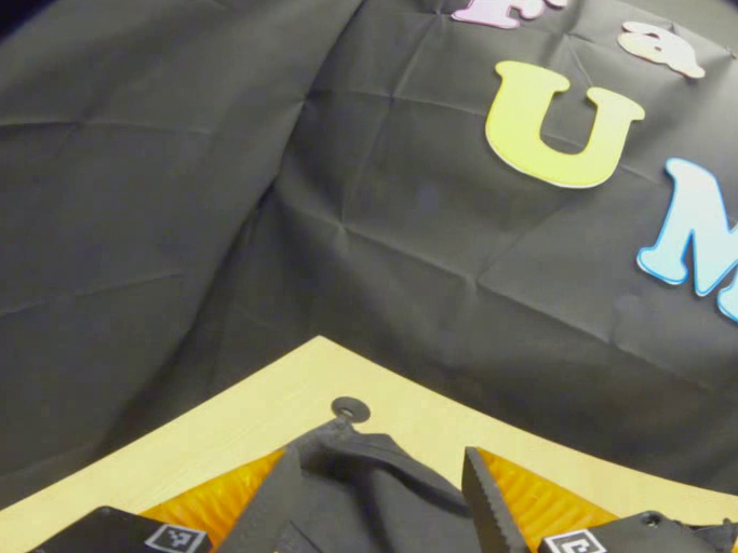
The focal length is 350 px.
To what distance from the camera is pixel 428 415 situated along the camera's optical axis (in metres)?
0.550

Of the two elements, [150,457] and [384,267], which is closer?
[150,457]

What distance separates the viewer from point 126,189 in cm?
64.2

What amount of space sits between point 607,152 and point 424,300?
1.986 ft

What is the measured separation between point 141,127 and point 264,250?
666 mm

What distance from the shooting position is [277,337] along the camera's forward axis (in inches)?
45.56

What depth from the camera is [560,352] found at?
2.163ft

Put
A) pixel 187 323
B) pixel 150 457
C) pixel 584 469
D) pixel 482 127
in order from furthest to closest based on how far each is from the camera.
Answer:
pixel 187 323 → pixel 482 127 → pixel 584 469 → pixel 150 457

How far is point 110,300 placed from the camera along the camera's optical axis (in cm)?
71.7

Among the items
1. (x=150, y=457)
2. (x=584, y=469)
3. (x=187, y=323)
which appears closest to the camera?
(x=150, y=457)

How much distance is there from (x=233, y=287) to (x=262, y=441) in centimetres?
96.4

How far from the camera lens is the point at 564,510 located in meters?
0.066

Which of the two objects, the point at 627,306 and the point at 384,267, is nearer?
the point at 627,306

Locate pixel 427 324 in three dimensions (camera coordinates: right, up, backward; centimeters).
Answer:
(14.5, -13.5, -83.3)

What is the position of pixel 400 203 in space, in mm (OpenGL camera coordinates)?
(80, 217, -873)

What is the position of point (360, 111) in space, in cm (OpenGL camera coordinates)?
(-3.2, 55.8, -91.3)

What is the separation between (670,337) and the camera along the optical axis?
517 millimetres

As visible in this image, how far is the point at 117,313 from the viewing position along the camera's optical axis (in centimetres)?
75.1

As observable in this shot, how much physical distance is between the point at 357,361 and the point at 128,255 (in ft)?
2.170

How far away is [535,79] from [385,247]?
641 millimetres

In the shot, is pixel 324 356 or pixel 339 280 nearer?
pixel 324 356

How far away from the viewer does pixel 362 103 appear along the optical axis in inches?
35.61

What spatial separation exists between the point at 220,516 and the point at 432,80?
3.311 feet
